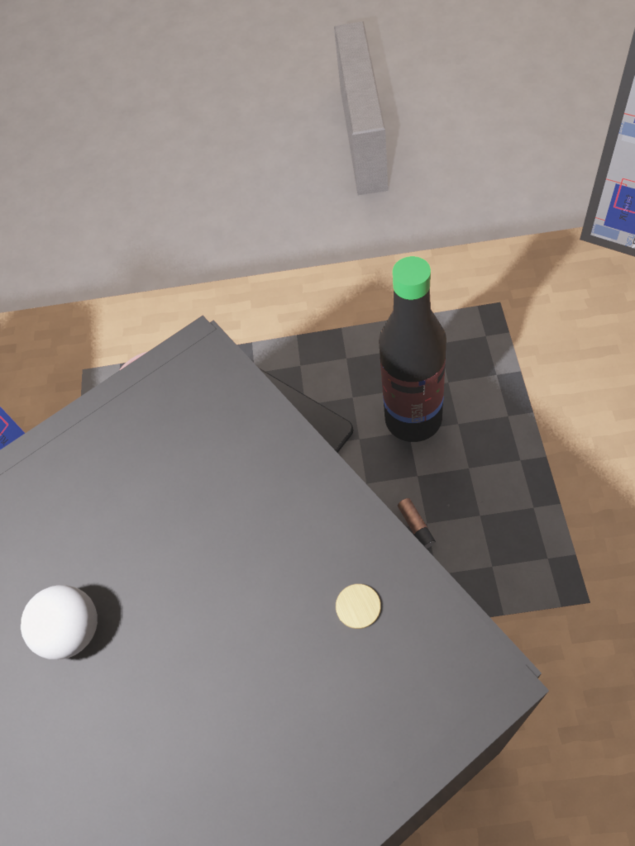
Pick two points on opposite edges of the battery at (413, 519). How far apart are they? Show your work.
Real span ≈ 5.1 cm
Edge pixels: (402, 501), (430, 546)
Apparent span = √((430 − 402)² + (546 − 501)²) = 53 px
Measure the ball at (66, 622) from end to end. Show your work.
Real span ≈ 3.9 cm
Edge pixels: (21, 622), (97, 622)
Apparent span = 97 − 21 = 76 px
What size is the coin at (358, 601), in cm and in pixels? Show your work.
Real span ≈ 2.4 cm
Edge pixels: (358, 584), (358, 628)
Apparent span = 628 − 584 = 44 px
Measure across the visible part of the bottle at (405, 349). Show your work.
Real span ≈ 5.7 cm
Edge pixels: (379, 349), (445, 349)
Apparent span = 445 − 379 = 66 px
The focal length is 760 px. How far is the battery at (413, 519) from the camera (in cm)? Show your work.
Depth = focal length × real span ÷ apparent span = 760 × 5.1 ÷ 53 = 73.1 cm
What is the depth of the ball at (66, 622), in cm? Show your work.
Depth = focal length × real span ÷ apparent span = 760 × 3.9 ÷ 76 = 39.0 cm
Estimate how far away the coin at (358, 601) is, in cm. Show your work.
Depth = focal length × real span ÷ apparent span = 760 × 2.4 ÷ 44 = 41.5 cm
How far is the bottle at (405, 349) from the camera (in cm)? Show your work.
Depth = focal length × real span ÷ apparent span = 760 × 5.7 ÷ 66 = 65.6 cm
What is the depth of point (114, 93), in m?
2.539
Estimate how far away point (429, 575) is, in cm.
42.8
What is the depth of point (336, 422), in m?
0.795
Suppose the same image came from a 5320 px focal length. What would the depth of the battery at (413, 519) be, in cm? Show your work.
Depth = focal length × real span ÷ apparent span = 5320 × 5.1 ÷ 53 = 511.9 cm
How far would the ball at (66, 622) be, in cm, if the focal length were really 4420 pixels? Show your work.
Depth = focal length × real span ÷ apparent span = 4420 × 3.9 ÷ 76 = 226.8 cm
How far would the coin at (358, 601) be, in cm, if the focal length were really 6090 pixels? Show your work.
Depth = focal length × real span ÷ apparent span = 6090 × 2.4 ÷ 44 = 332.2 cm
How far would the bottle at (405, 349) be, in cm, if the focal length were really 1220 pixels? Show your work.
Depth = focal length × real span ÷ apparent span = 1220 × 5.7 ÷ 66 = 105.4 cm
